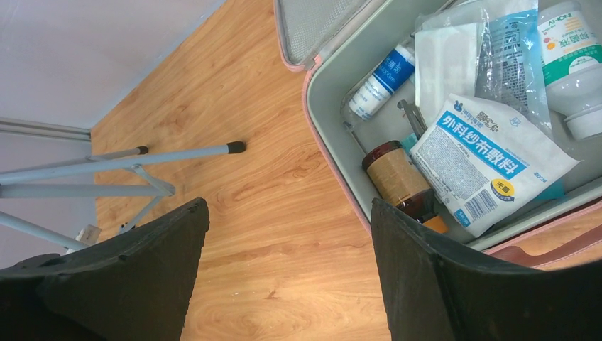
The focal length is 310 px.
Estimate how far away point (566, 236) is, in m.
0.251
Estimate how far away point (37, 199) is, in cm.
79.3
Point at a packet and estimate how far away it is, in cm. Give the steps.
Pixel: (488, 160)
Opposite edges: (446, 101), (527, 203)
Apparent size = √((527 − 446)² + (203 − 101)²) = 130 px
Actual size ≈ 9.5 cm
Depth = focal length × actual size / apparent size = 310 × 9.5 / 130 = 22.7 cm
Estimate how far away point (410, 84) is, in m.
0.321
